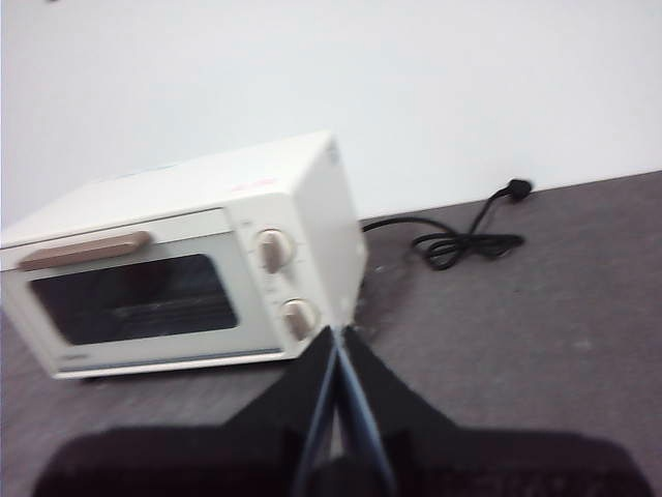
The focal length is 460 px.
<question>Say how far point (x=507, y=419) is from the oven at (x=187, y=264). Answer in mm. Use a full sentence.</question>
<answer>The segment joining point (x=507, y=419) and the oven at (x=187, y=264) has a length of 315 millimeters.</answer>
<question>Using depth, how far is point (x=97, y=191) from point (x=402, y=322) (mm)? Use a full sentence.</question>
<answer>The distance from point (x=97, y=191) to point (x=402, y=322) is 406 millimeters.</answer>
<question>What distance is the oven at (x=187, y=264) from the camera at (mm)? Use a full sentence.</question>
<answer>The estimated depth of the oven at (x=187, y=264) from the camera is 447 millimeters.</answer>
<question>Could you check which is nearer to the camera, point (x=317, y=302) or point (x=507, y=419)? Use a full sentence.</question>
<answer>Of point (x=507, y=419) and point (x=317, y=302), the one nearer the lens is point (x=507, y=419).</answer>
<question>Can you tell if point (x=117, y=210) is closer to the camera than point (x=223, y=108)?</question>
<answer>Yes.</answer>
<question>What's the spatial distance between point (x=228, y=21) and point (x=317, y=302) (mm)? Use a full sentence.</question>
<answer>Between point (x=228, y=21) and point (x=317, y=302), the distance is 492 millimeters.</answer>
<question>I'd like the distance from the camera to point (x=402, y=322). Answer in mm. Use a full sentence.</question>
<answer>The distance from the camera to point (x=402, y=322) comes out to 535 millimeters.</answer>
